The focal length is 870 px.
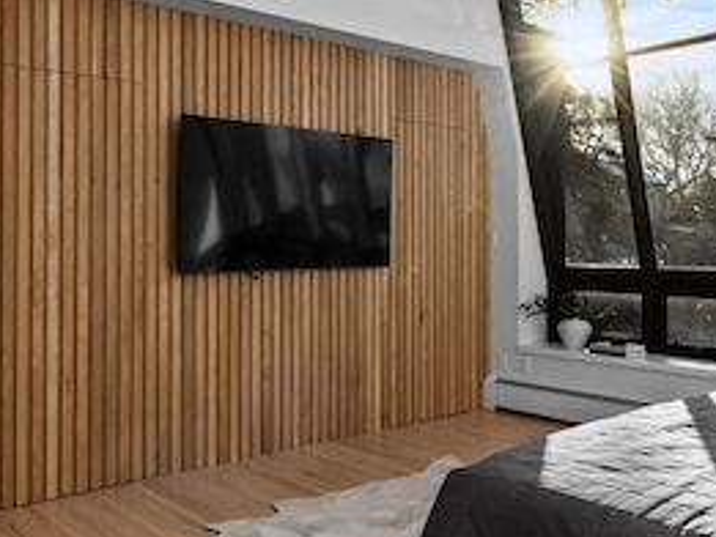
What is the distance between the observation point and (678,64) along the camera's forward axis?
201 inches

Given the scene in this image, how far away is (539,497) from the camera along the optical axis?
7.37 ft

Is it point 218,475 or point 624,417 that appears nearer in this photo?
point 624,417

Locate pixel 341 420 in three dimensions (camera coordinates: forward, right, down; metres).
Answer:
(5.45, -0.08, 0.94)

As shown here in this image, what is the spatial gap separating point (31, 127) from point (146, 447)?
1706 mm

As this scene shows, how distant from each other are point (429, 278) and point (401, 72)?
139cm

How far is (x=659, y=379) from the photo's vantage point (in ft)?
17.1

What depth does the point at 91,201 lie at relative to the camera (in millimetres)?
4378

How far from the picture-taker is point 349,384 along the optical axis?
5.49 metres

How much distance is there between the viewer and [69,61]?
4257mm

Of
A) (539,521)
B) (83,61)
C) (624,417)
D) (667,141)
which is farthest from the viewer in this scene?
(667,141)

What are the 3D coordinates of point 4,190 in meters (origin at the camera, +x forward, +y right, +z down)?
(4.12, -1.61, -0.37)

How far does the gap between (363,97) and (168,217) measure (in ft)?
4.95

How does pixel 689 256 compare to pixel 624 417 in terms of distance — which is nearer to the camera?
pixel 624 417

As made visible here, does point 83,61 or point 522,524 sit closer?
point 522,524

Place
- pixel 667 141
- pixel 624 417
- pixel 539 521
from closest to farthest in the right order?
pixel 539 521
pixel 624 417
pixel 667 141

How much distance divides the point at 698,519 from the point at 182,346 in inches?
128

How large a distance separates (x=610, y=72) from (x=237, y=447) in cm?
325

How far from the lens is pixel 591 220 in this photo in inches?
236

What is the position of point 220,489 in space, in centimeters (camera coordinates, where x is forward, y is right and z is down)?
(441, -66, 108)

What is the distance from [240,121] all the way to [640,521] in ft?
11.0

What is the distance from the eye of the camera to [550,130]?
5972mm

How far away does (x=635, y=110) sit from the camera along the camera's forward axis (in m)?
5.42
